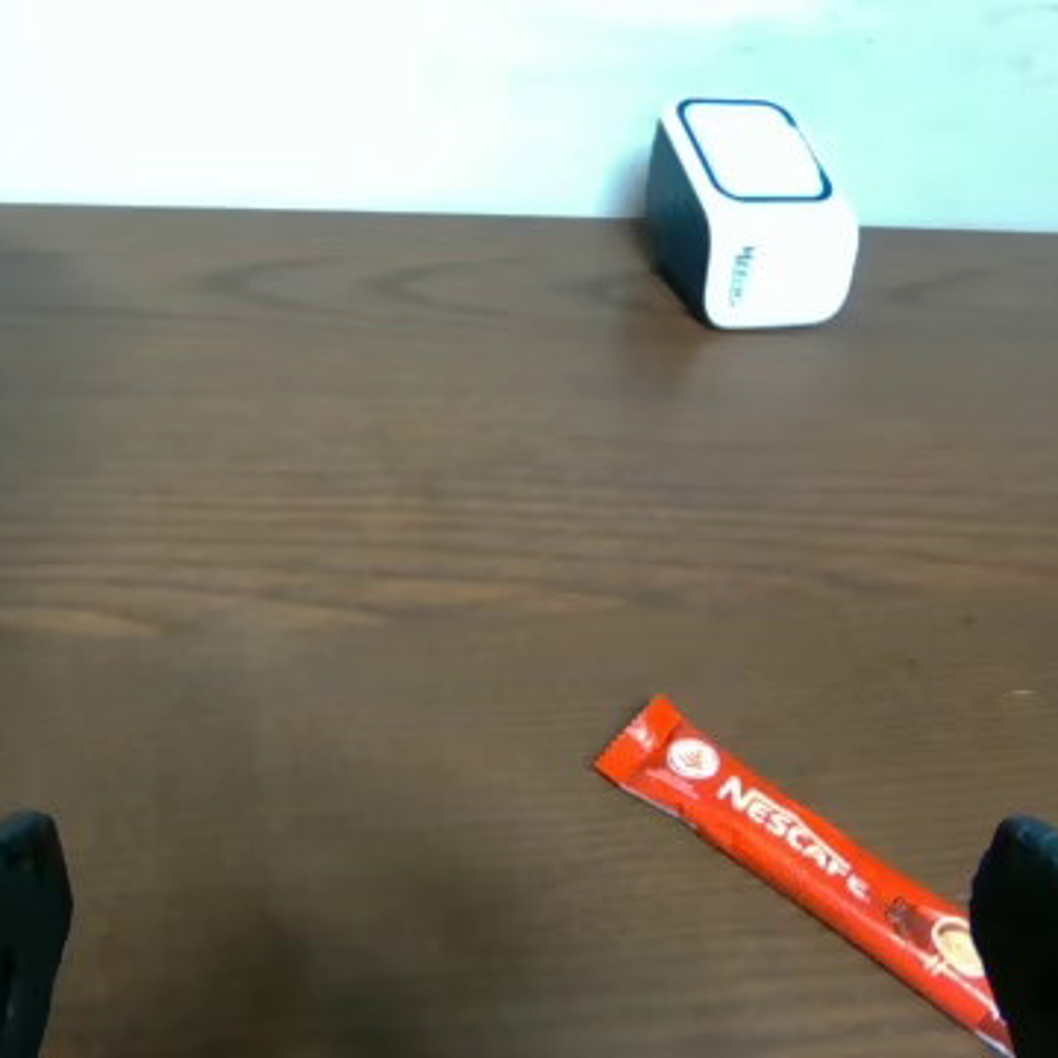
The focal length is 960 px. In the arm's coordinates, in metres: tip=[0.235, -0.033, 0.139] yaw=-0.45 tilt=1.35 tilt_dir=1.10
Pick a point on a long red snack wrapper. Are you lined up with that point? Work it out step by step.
Long red snack wrapper: at (668, 765)
Where the gripper would land, going straight down: below the image
Offset right in the image ≈ 0.060 m
Offset up in the image ≈ 0.124 m
Image right, in the arm's axes = (cos(yaw), sin(yaw)) = (cos(-0.45), sin(-0.45)) = (0.900, -0.435)
Image up, in the arm's axes = (-sin(yaw), cos(yaw)) = (0.435, 0.900)
Move = offset right × image right + offset up × image up = 0.060 × (0.900, -0.435) + 0.124 × (0.435, 0.900) = (0.108, 0.086) m
New position = tip + move = (0.235, -0.033) + (0.108, 0.086) = (0.343, 0.053) m
Distance to move = √(0.108² + 0.086²) = 0.138 m
Lined up (within 0.02 m)? 0.138 ≥ 0.02, so no
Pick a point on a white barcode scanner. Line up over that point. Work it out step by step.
White barcode scanner: at (753, 224)
Where the gripper would land, going straight down: below the image
Offset right in the image ≈ 0.127 m
Offset up in the image ≈ 0.420 m
Image right, in the arm's axes = (cos(yaw), sin(yaw)) = (cos(-0.45), sin(-0.45)) = (0.900, -0.435)
Image up, in the arm's axes = (-sin(yaw), cos(yaw)) = (0.435, 0.900)
Move = offset right × image right + offset up × image up = 0.127 × (0.900, -0.435) + 0.420 × (0.435, 0.900) = (0.297, 0.323) m
New position = tip + move = (0.235, -0.033) + (0.297, 0.323) = (0.532, 0.290) m
Distance to move = √(0.297² + 0.323²) = 0.439 m
Lined up to begin with (within 0.02 m)? 0.439 ≥ 0.02, so no
